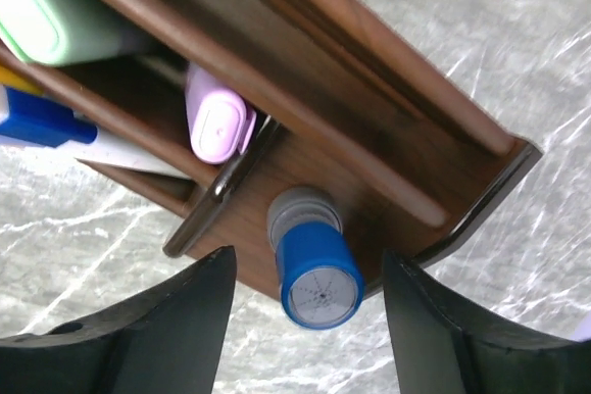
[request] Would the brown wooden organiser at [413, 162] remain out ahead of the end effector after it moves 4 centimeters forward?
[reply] yes
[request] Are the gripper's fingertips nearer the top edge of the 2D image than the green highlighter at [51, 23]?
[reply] no
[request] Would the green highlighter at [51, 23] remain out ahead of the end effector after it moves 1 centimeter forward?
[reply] yes
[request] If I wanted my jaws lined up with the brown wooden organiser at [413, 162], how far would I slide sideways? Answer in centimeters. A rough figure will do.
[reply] right by 5 centimeters
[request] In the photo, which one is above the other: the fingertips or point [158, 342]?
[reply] the fingertips
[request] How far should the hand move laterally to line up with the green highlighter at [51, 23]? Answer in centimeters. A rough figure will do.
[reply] left by 7 centimeters
